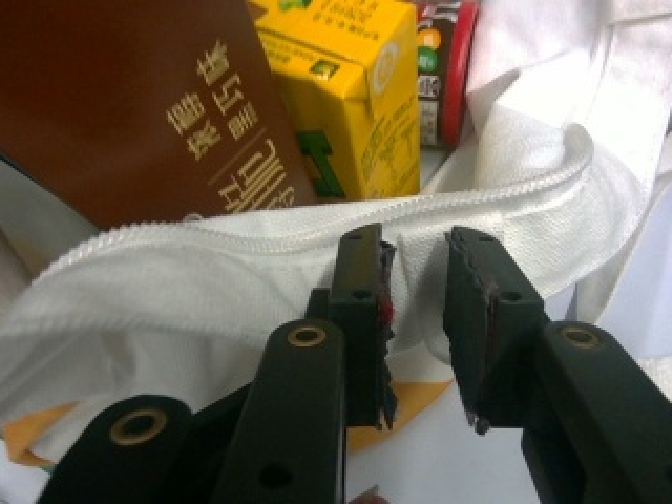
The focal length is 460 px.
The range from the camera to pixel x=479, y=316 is 0.080 meters.
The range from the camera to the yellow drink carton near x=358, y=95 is 0.125 meters.
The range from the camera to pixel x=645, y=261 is 0.191 meters.
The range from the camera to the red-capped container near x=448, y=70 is 0.185 meters.
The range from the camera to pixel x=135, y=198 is 0.094 meters.
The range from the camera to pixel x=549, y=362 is 0.068 meters.
